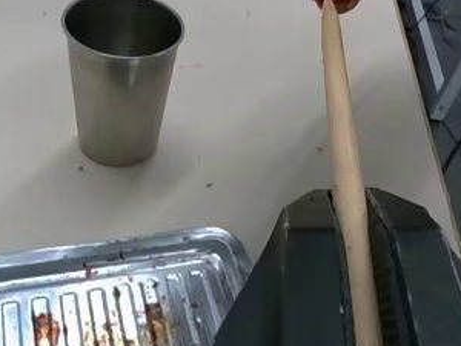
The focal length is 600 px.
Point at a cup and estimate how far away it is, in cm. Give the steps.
Location: (123, 76)
Edges: (71, 79), (171, 79)
Size in the image = 171 - 71 = 100 px
Actual size ~ 5.1 cm
Depth = focal length * actual size / size in the image = 600 * 5.1 / 100 = 30.6 cm
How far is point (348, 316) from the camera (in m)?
0.065
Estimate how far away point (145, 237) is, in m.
0.303
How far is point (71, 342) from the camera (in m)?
0.260
